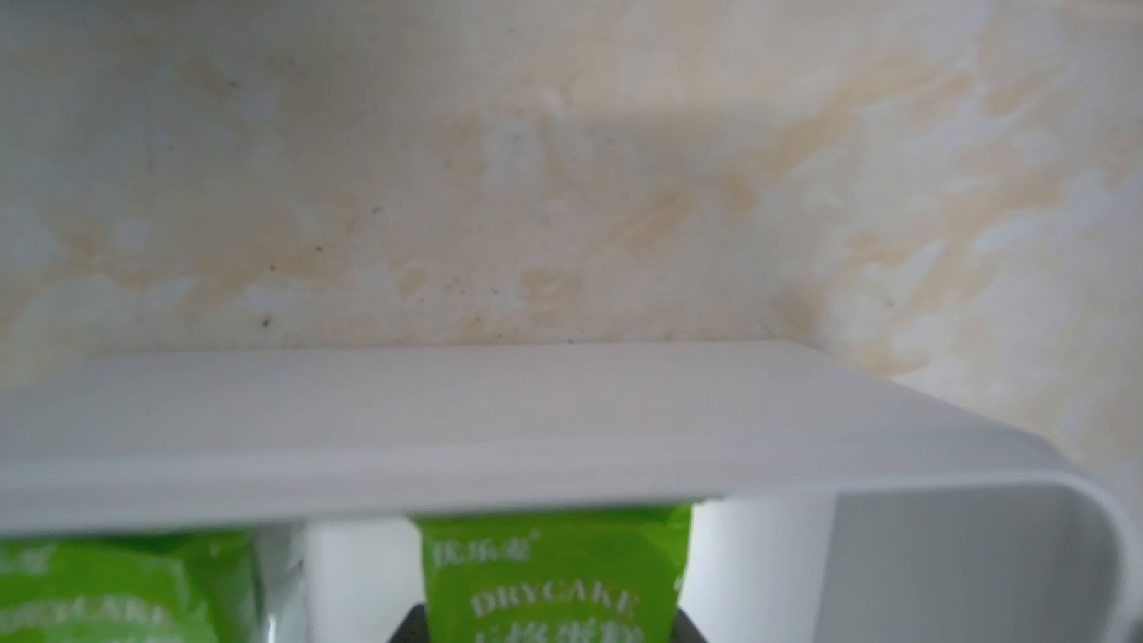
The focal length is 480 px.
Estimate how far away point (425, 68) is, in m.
0.086
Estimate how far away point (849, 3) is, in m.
0.091
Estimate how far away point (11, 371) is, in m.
0.092
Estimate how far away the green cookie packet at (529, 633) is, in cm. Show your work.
Physical size ≈ 3.7 cm
Endpoints: (431, 638), (671, 628)
Apparent size = √((671 − 431)² + (638 − 628)²) = 240 px
Distance from the camera = focal length × physical size / apparent size = 480 × 3.7 / 240 = 7.4 cm
